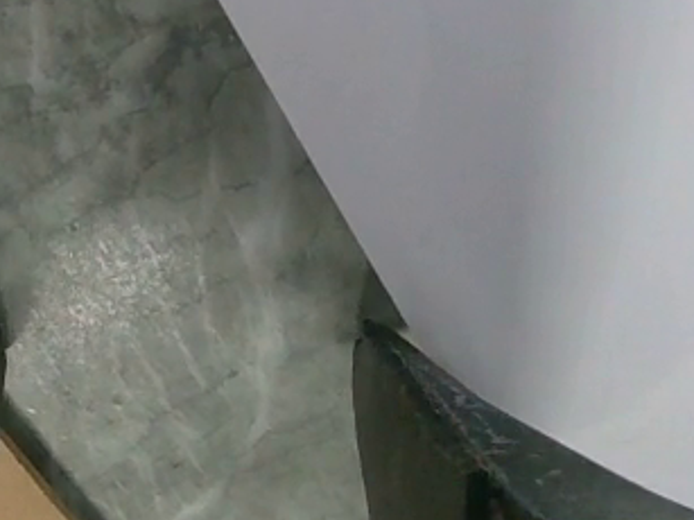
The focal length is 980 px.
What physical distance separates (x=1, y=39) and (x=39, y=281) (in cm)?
3.8

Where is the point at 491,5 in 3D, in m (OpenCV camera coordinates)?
(0.019, -0.034, 0.134)

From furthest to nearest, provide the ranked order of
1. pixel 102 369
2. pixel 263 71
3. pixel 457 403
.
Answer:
pixel 102 369
pixel 263 71
pixel 457 403

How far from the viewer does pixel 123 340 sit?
151 millimetres

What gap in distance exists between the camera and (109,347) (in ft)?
0.50

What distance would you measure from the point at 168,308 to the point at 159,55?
0.04 meters

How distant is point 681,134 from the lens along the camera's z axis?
149 mm

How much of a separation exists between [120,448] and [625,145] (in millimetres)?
93

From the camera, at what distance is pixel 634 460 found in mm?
181

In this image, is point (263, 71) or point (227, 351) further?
point (227, 351)

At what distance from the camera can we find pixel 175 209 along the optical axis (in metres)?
0.14

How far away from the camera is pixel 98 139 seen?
13.2cm

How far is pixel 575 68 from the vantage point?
0.463ft

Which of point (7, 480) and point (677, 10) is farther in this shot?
point (7, 480)

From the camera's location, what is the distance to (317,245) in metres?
0.14

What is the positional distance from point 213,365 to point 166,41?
54 mm

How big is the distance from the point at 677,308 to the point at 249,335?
0.230 feet

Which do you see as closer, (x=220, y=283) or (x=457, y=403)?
(x=457, y=403)

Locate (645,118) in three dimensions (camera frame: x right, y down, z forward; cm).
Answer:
(4.2, -2.1, 14.7)

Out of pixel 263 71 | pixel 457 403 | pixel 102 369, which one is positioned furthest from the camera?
pixel 102 369

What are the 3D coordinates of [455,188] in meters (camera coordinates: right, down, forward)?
(0.016, -0.011, 0.149)

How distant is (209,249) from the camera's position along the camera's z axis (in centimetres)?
14.4
